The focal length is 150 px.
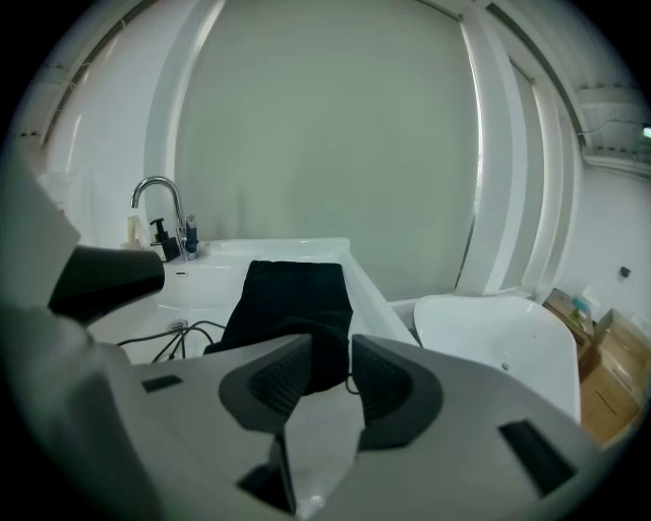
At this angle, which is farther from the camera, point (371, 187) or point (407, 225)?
point (407, 225)

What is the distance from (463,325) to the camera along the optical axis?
47.4 cm

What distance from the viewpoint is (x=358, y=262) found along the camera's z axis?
2.230 feet

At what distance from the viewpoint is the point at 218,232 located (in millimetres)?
561

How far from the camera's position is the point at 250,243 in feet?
1.519

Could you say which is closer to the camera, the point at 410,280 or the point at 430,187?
the point at 430,187

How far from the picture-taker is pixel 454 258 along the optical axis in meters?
0.751

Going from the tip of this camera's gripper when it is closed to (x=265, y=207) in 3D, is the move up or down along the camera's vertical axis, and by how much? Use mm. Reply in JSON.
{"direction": "up", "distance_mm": 257}

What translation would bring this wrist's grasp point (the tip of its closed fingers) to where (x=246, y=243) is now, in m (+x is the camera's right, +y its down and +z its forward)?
(-0.256, -0.105, 0.354)

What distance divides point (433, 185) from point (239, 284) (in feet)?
2.829

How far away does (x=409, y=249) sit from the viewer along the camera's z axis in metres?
0.691

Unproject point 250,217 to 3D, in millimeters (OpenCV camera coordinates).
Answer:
(-306, -168, 559)

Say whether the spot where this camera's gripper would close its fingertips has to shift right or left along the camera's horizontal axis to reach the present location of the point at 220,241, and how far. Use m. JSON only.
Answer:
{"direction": "left", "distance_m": 0.346}

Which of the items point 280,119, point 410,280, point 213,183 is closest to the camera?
point 280,119

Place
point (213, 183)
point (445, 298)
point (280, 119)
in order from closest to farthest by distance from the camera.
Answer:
point (280, 119) → point (213, 183) → point (445, 298)

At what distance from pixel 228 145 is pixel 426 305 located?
0.978m

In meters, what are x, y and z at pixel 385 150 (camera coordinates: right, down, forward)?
(0.227, -0.439, 0.518)

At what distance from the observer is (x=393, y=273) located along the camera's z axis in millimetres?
725

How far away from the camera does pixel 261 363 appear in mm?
61

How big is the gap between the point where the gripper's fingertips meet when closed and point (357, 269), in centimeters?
26.4

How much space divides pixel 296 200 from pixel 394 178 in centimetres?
40.9

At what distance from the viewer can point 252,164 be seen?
490mm

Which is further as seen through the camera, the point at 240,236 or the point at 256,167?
the point at 240,236

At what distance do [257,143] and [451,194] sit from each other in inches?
35.18

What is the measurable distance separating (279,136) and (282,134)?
1.4 centimetres

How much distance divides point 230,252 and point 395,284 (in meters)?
0.743

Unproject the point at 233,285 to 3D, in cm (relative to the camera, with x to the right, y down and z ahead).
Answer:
(-26.0, 7.1, 37.9)
